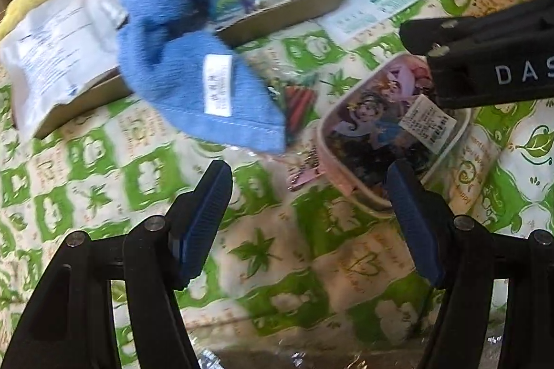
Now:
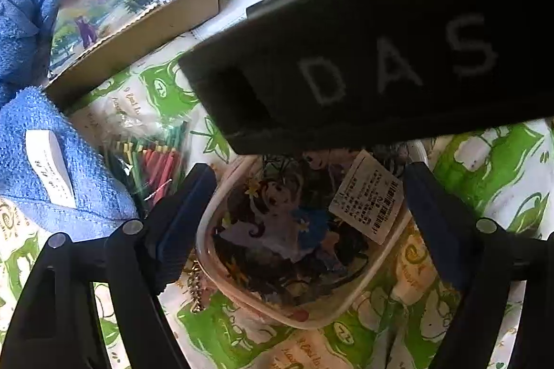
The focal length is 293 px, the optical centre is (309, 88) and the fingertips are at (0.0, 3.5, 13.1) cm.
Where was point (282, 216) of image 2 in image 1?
[369, 122]
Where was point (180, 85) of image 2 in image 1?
[311, 51]
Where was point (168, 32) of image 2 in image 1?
[299, 16]
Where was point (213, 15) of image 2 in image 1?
[330, 10]
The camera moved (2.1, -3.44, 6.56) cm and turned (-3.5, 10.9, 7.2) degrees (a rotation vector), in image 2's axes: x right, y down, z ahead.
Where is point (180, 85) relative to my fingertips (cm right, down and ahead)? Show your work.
Match in image 1: (311, 51)
Lens distortion: too large to triangulate
Depth by eye ~ 12.6 cm
Right of the camera ~ -5.9 cm
Down from the camera ~ -0.2 cm
Offset = (right, down, depth) - fingertips = (-5.9, -0.2, 12.6) - (0.0, 3.5, 13.1) = (-5.9, -3.7, -0.5) cm
Would closing now pinch that exact spot? no
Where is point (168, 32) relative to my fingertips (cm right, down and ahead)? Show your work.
Match in image 1: (299, 16)
Lens distortion: too large to triangulate
Depth by eye ~ 13.5 cm
Right of the camera ~ -7.1 cm
Down from the camera ~ -2.9 cm
Offset = (right, down, depth) - fingertips = (-7.1, -2.9, 13.5) - (0.0, 3.5, 13.1) = (-7.1, -6.4, 0.4) cm
Would closing now pinch that exact spot? no
